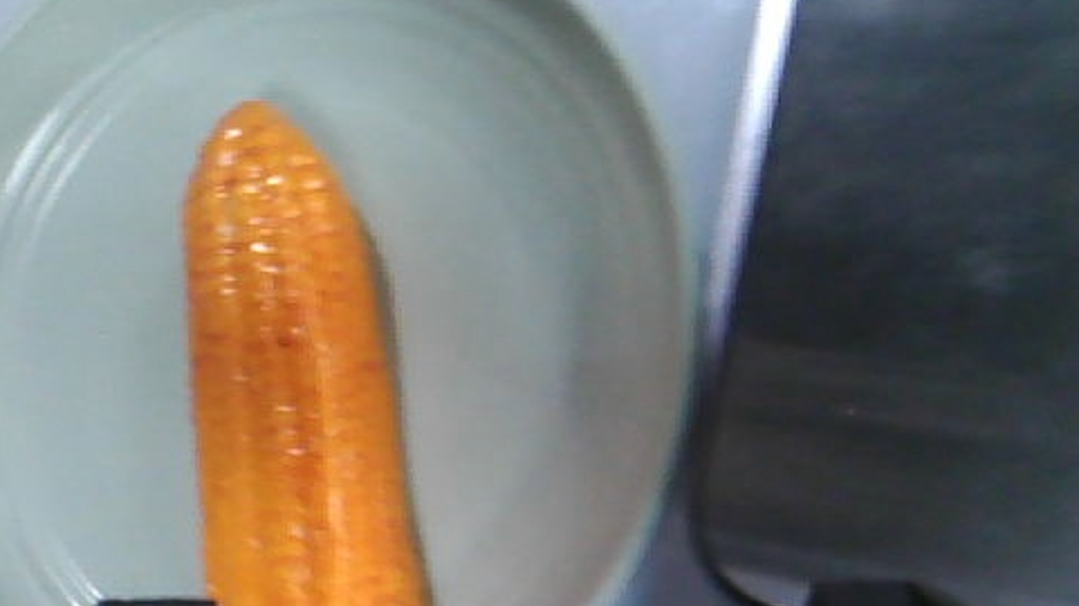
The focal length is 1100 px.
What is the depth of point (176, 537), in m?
0.27
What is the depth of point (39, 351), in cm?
27.9
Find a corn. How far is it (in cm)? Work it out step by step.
Pixel: (310, 548)
Opposite edges: (198, 440), (395, 408)
Span in the image = sqrt((395 - 198)**2 + (440 - 408)**2) = 200 px
Actual span ~ 4.1 cm
Depth = focal length * actual span / span in the image = 1100 * 4.1 / 200 = 22.6 cm
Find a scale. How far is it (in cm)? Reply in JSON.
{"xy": [958, 384], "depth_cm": 18.9}
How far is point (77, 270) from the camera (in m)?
0.28
